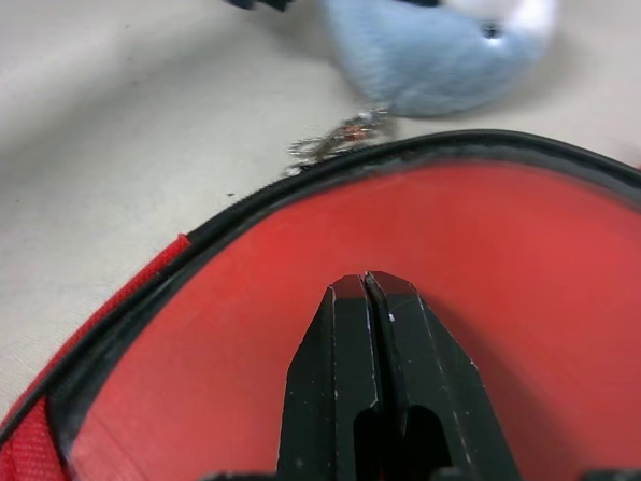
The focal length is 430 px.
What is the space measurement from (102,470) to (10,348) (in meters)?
0.05

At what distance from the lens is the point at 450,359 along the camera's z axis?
0.07 metres

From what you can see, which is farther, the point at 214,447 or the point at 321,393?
the point at 214,447

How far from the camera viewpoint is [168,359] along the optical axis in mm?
99

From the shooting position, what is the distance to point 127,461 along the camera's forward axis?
0.09 m

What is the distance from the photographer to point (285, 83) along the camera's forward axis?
6.49 inches

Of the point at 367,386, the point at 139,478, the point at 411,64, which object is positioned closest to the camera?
the point at 367,386

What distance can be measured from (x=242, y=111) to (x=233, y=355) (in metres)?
0.10

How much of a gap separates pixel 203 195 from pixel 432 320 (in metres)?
0.09

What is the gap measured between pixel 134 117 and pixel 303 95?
0.219 feet

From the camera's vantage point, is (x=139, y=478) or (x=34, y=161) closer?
(x=139, y=478)

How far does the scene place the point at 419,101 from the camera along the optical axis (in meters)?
0.15

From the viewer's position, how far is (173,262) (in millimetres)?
111

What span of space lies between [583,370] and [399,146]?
7.4cm

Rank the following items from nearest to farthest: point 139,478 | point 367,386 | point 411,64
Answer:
point 367,386 → point 139,478 → point 411,64

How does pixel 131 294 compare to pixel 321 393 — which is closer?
pixel 321 393

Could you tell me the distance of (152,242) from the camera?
13.1cm

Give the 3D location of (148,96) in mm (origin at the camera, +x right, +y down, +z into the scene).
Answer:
(-69, -58, 169)

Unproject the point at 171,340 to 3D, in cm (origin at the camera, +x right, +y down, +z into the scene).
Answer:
(-3.6, 2.4, 10.1)

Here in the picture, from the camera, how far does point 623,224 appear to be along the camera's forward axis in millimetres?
109

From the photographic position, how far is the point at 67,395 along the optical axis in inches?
3.77

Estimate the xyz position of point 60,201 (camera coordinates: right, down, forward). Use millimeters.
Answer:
(-90, -13, 143)
